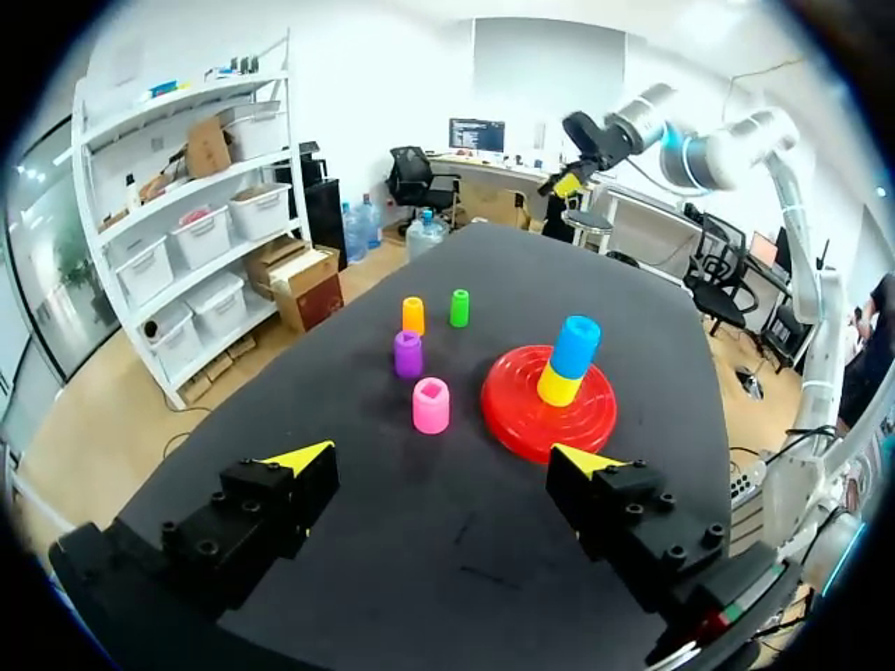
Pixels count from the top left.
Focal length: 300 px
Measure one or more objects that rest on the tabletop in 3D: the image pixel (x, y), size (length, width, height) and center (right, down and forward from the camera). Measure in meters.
1. pink cup: [431, 396], [0.038, 0.032, 0.056], [-0.017, 0.079, 0.310] m

